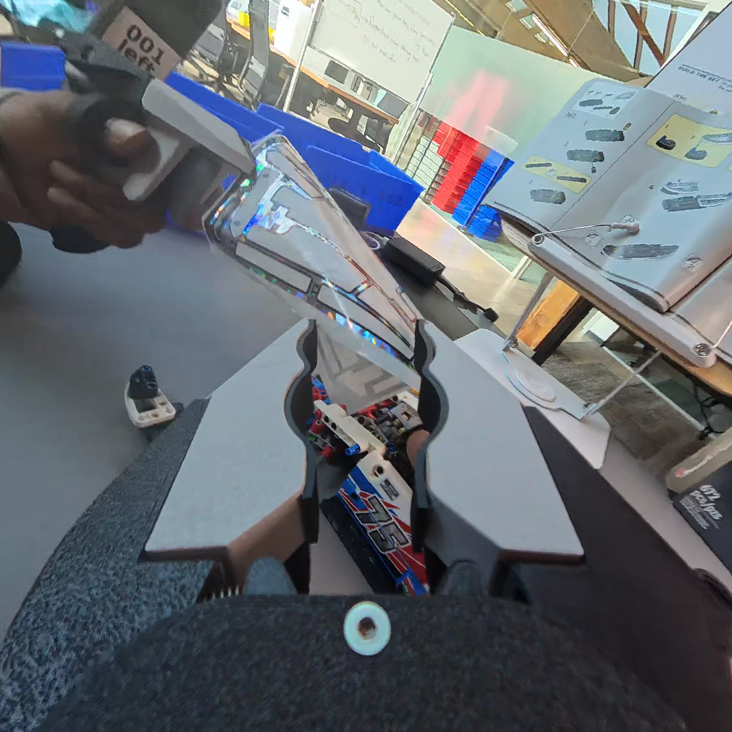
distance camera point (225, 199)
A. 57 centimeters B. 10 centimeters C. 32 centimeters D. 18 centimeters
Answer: D
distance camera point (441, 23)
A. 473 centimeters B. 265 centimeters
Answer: B
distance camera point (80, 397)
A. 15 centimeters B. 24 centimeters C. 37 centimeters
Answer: B
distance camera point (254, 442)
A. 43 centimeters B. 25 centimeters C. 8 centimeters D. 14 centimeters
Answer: C
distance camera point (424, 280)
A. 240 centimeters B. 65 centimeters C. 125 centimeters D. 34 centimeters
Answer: B
